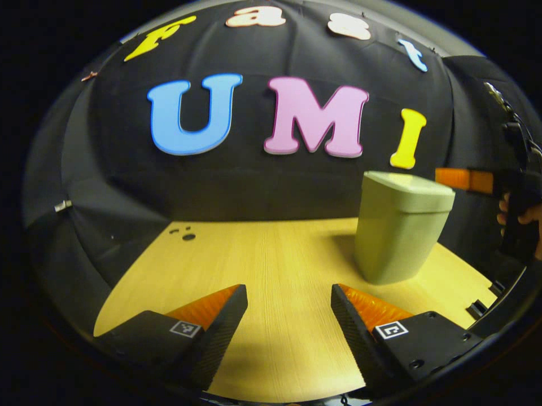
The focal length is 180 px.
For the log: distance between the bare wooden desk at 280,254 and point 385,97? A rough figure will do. about 762 mm
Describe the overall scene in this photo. A wide-angle view shows a light wooden surface in front of a black cloth backdrop decorated with colorful letters. Two dark gripper fingers with orange inner pads reach in from the bottom, and a pale greenish container stands on the right. At the right edge, a hand is visible near another dark device with an orange tip.
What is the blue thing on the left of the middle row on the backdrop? A letter U
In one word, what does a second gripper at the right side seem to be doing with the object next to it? Grasping
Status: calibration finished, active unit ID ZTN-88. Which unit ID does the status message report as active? The active unit ID is ZTN-88.
